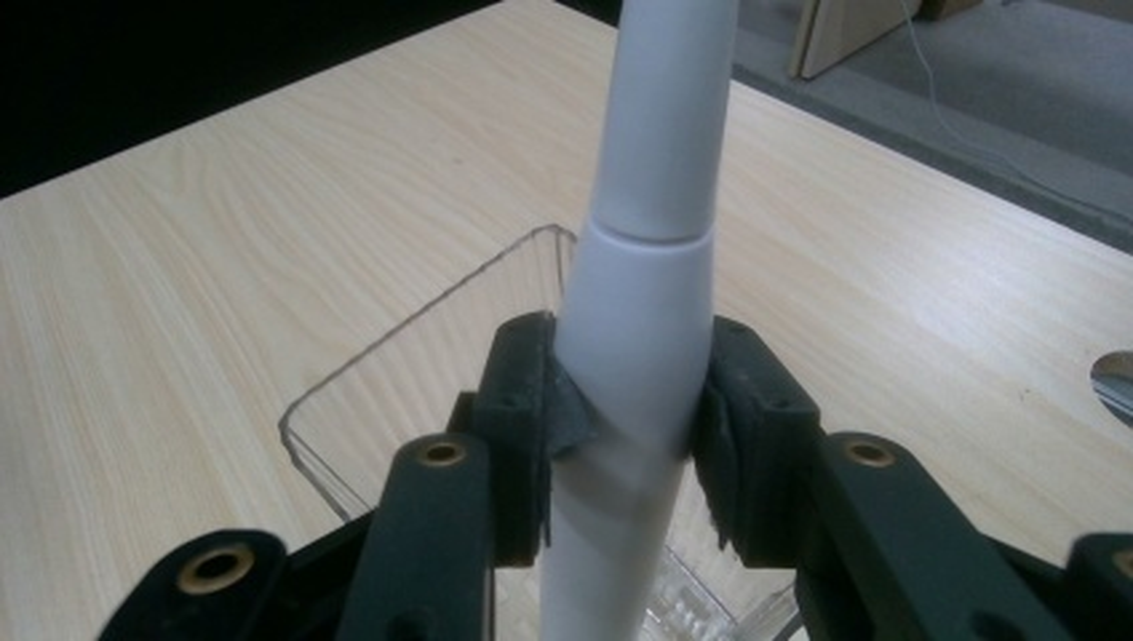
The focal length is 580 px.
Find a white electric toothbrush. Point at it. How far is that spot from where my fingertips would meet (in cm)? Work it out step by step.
Where the fingertips would meet: pixel (611, 354), depth ≈ 11.2 cm
White electric toothbrush: pixel (634, 319), depth ≈ 8.1 cm
Ahead = object depth − fingertip depth = 8.1 − 11.2 = -3.1 cm
Right of the fingertips ≈ 0.1 cm
Down from the fingertips ≈ -0.7 cm
Distance = √(ahead² + right² + down²) = √((-3.1)² + 0.1² + (-0.7)²) = 3.2 cm
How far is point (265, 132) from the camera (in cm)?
42.3
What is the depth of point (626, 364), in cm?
8.4
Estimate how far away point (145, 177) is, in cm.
39.5
